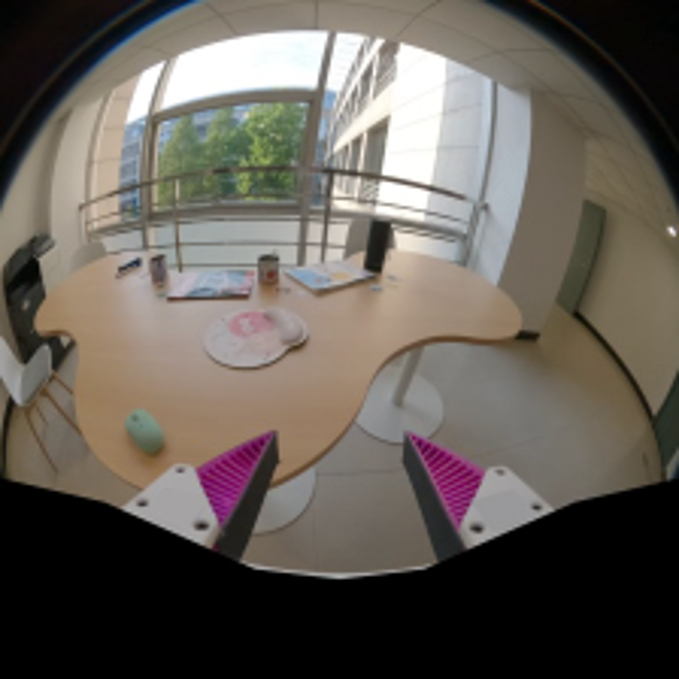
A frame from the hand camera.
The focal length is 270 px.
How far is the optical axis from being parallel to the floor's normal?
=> 55°.
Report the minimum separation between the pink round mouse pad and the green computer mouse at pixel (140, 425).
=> 20 centimeters.
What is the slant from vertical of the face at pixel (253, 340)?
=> 89°.
